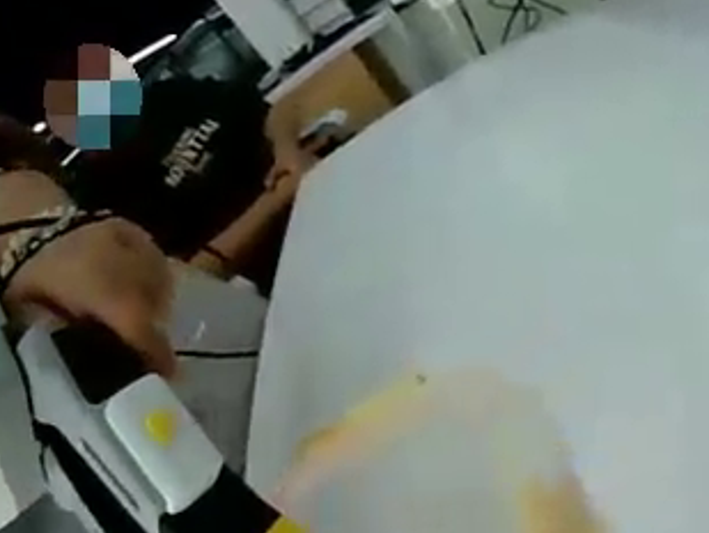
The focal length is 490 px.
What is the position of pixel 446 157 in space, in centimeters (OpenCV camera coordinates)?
(8.2, -10.4, 44.8)

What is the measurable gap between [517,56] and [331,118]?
0.722 metres

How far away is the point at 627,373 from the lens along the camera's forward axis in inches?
7.36

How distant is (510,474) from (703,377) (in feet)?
0.318

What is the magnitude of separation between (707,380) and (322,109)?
1915mm

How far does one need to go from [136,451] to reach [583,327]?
0.205m

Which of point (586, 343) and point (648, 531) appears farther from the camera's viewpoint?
point (586, 343)

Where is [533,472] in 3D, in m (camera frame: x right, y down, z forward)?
(0.076, 0.090, 0.187)

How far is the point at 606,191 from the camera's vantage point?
0.901ft

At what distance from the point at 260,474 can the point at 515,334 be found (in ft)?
0.684

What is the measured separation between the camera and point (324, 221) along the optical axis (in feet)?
1.751

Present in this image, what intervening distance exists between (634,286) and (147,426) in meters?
0.222

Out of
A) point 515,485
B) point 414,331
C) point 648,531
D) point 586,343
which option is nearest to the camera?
point 648,531

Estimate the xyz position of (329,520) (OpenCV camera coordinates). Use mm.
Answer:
(-22, 141, 253)

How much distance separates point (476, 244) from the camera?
1.061 feet

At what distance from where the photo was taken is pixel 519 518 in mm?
177

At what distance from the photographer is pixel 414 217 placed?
0.406 meters

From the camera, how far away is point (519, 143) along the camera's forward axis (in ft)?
1.254

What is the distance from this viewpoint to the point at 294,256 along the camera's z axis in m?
0.529

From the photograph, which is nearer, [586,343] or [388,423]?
[586,343]

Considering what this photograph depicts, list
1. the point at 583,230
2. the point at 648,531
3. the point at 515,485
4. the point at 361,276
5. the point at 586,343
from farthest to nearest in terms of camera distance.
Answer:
the point at 361,276, the point at 583,230, the point at 586,343, the point at 515,485, the point at 648,531

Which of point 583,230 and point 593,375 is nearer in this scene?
point 593,375

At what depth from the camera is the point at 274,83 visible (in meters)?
1.978
